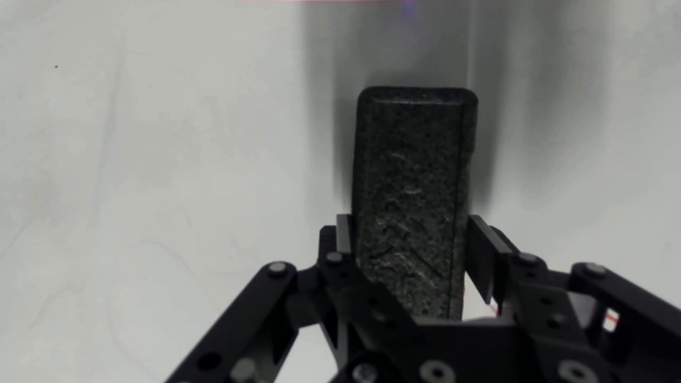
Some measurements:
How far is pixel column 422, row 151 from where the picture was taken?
0.154 meters

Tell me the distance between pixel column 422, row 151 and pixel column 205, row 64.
0.119 meters

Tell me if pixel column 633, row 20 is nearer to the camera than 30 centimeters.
Yes

